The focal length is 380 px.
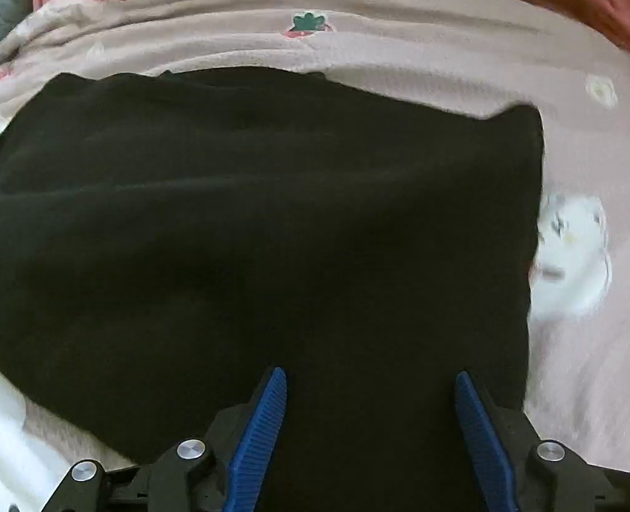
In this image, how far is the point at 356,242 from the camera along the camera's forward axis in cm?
13.6

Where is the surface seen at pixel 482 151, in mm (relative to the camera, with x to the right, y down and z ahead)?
(77, -51, 164)

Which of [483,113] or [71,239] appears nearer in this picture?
[71,239]

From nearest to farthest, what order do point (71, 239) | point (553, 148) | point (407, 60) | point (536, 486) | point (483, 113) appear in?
1. point (536, 486)
2. point (71, 239)
3. point (553, 148)
4. point (483, 113)
5. point (407, 60)

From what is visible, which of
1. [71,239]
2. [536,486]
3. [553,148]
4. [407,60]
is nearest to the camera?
[536,486]

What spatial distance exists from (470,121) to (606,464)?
0.616 feet

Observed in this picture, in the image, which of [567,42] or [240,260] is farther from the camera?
[567,42]

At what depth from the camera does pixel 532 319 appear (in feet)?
0.465

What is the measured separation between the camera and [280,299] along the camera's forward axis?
0.426 feet

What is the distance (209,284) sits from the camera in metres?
0.134

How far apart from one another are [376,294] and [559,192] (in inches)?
5.39

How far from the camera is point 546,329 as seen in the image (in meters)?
0.137

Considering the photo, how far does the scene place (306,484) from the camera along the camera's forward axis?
3.98 inches

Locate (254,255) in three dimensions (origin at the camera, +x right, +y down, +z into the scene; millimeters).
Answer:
(-21, 0, 134)

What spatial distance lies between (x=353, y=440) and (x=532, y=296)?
0.103 metres

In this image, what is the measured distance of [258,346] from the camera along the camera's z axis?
4.90 inches

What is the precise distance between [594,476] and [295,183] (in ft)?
0.448

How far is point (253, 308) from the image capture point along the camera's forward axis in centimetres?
13.0

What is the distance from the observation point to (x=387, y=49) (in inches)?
11.24

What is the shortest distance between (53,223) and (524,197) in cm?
21.9

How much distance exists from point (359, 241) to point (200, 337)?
2.58 inches

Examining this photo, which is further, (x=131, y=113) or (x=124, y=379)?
(x=131, y=113)

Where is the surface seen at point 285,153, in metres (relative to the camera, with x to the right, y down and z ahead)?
(-0.016, -0.053, 0.194)
